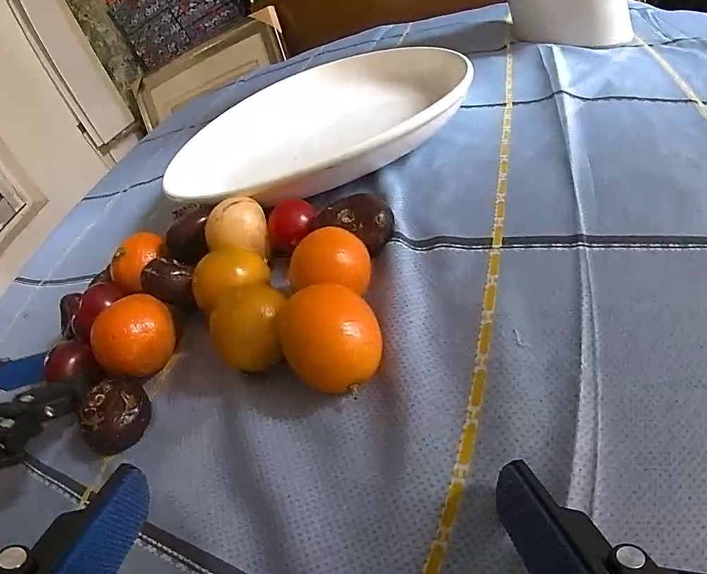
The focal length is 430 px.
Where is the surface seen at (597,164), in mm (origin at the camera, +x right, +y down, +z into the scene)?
(135, -72, 207)

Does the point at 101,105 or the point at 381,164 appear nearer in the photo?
the point at 381,164

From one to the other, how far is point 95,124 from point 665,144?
1677mm

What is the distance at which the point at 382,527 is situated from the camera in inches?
4.49

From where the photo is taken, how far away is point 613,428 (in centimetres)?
11.0

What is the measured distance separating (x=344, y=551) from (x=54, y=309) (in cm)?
36.5

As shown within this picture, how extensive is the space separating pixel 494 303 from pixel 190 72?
1505 mm

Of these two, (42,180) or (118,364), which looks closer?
(118,364)

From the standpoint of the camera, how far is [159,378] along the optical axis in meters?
0.204

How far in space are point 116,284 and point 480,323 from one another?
0.217m

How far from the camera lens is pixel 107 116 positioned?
1.364 m

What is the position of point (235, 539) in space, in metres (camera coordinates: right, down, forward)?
(-0.039, 0.084, 0.124)

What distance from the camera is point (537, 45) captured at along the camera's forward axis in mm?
366

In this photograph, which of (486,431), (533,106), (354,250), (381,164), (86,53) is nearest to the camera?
(486,431)

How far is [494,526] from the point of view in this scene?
0.103 metres

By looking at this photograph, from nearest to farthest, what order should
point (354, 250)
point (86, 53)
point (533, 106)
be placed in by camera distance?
point (354, 250), point (533, 106), point (86, 53)

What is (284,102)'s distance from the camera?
1.355 ft

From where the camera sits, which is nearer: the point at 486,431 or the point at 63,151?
the point at 486,431

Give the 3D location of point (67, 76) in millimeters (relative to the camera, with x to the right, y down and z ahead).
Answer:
(-1000, -807, 1181)

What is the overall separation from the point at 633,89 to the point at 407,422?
1.012 feet

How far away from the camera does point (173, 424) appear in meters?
0.176

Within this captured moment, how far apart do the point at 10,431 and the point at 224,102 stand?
617 mm

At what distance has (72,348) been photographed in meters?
0.205
